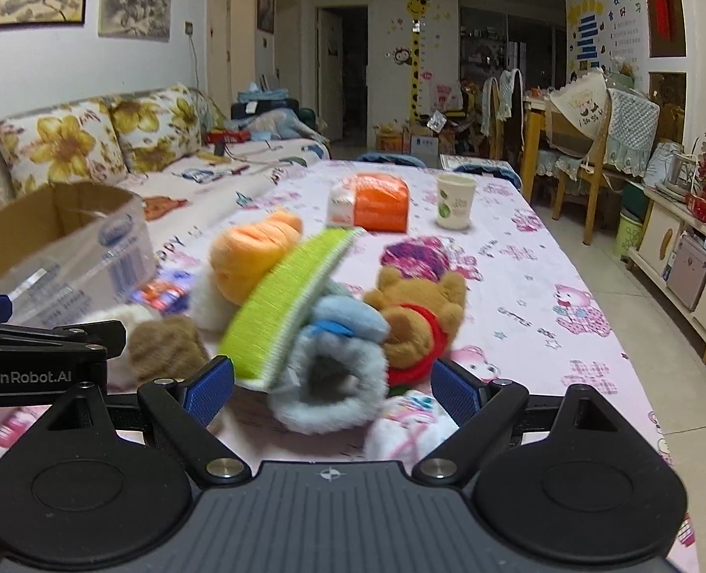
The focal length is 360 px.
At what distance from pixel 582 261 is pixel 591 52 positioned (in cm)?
163.9

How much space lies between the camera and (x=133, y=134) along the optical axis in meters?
1.11

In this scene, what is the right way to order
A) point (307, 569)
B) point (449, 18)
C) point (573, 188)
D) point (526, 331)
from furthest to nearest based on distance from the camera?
point (449, 18), point (573, 188), point (526, 331), point (307, 569)

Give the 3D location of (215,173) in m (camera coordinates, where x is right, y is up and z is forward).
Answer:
(-0.497, 0.410, 1.219)

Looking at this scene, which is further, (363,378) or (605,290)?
(605,290)

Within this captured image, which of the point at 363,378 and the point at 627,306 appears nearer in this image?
the point at 363,378

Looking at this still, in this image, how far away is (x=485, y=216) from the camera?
651mm

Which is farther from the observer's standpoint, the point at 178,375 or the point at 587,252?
the point at 587,252

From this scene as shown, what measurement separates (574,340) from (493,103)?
232.6 cm

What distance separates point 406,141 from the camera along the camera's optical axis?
3.62m

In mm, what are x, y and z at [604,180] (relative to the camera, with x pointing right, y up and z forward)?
(1367, 551, 1560)

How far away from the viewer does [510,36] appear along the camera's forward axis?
3.22 meters

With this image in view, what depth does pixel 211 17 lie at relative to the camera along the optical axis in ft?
5.51

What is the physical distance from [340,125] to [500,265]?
4025 mm

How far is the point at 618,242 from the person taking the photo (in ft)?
5.22

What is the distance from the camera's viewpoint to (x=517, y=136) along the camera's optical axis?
190.0 cm

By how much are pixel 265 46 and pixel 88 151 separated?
216.5cm

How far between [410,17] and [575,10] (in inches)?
72.09

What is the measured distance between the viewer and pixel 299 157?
4.846ft

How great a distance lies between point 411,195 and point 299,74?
308.3 centimetres

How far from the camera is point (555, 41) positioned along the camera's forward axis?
3.08 meters

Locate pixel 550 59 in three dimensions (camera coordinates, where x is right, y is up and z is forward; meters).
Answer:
(2.398, 2.647, 3.235)

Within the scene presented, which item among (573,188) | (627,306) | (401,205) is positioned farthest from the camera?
(573,188)
